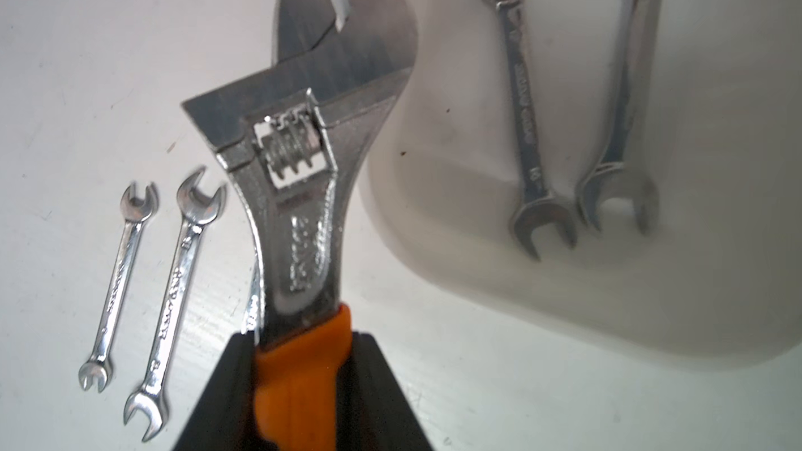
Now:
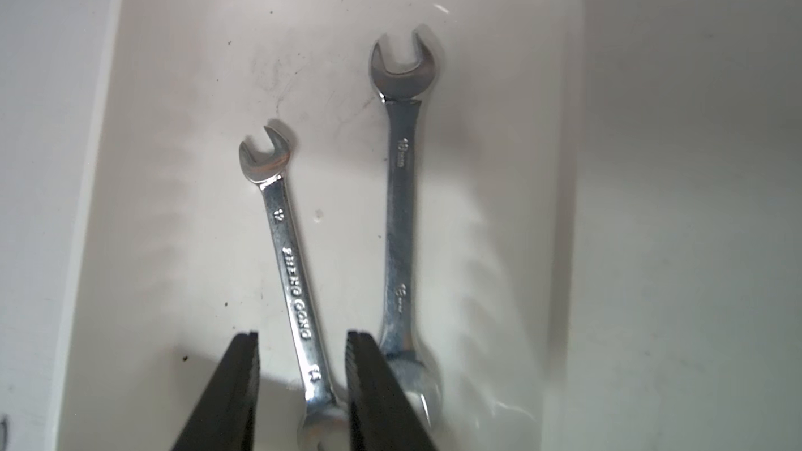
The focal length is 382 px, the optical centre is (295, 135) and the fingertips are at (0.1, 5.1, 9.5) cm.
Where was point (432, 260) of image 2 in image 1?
[662, 88]
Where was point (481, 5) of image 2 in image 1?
out of view
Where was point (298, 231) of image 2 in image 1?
[528, 53]
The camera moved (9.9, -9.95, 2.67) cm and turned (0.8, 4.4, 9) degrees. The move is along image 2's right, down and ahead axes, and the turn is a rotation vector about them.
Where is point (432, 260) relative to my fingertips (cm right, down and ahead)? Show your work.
Match in image 1: (662, 88)
Lens distortion: small
Without the rotation = (662, 88) rotated by (-0.8, -4.4, -9) degrees = (598, 46)
Parallax in y = 46 - 260 = -214 px
Pixels from centre = 46 - 135 = -89 px
Depth = (focal length * move down - pixels from centre * move ahead) / parallax = (382 * (-9.95) - (-89) * 2.67) / (-214) = (-3800.9 - (-237.63)) / (-214) = -3563.27 / (-214) = 16.7 cm
Right of the camera ~ 5.9 cm
Down from the camera ~ 5.1 cm
Offset = (right, down, depth) - fingertips = (5.9, 5.1, 16.7) - (0.1, 5.1, 9.5) = (5.8, 0.0, 7.2) cm
Is that point where the fingertips would close? no
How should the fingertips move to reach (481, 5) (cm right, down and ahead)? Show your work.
Match in image 1: out of view, so can't triangulate
Depth ~ 17.5 cm
Right of the camera ~ 8.5 cm
Down from the camera ~ -5.6 cm
Offset = (right, down, depth) - fingertips = (8.5, -5.6, 17.5) - (0.1, 5.1, 9.5) = (8.4, -10.7, 8.0) cm
Is that point where the fingertips would close? no
